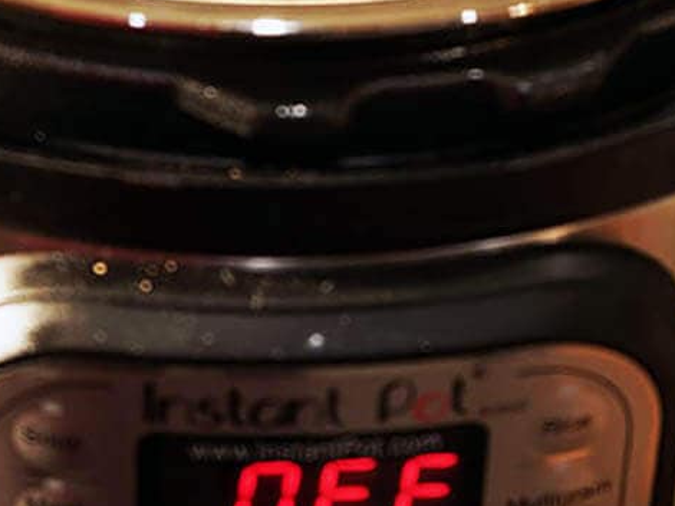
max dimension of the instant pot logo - 5.6 cm
